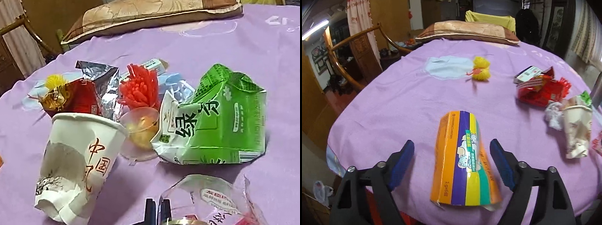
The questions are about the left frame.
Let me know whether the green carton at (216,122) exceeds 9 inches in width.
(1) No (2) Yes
1
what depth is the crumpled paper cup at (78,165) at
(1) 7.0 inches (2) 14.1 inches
1
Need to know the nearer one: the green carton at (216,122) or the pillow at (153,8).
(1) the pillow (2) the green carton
2
